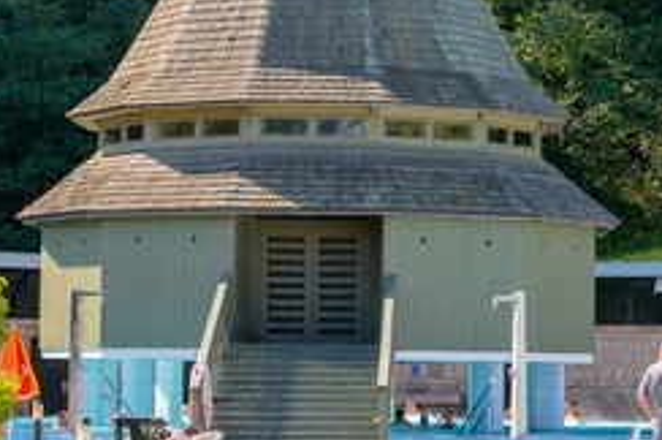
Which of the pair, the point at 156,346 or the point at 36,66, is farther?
the point at 36,66

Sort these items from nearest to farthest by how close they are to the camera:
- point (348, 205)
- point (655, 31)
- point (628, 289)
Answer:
point (348, 205) < point (628, 289) < point (655, 31)

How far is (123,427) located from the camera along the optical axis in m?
26.4

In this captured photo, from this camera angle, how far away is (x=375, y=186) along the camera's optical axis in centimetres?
3656

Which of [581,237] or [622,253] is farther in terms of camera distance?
[622,253]

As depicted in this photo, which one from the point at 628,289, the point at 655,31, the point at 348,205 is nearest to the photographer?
the point at 348,205

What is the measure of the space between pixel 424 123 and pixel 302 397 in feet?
17.6

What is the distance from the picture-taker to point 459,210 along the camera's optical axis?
3664 cm

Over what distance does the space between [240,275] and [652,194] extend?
58.2 feet

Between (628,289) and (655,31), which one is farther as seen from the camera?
(655,31)

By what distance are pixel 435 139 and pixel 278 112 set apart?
7.84 ft

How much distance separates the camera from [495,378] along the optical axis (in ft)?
124

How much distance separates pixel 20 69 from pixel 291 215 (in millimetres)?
15999

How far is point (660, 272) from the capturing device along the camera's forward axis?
4450cm

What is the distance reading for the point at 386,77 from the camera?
37430 mm

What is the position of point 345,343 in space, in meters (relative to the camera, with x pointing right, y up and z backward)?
(0.22, -1.80, -38.32)

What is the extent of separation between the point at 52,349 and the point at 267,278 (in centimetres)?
353

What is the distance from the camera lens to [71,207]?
126ft

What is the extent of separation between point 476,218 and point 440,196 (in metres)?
0.64

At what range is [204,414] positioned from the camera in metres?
33.7

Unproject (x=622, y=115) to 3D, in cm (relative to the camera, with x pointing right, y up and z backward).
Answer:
(608, 218, -5453)

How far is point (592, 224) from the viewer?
38939mm

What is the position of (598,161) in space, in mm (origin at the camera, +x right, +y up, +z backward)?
(5561, 1213, -54432)
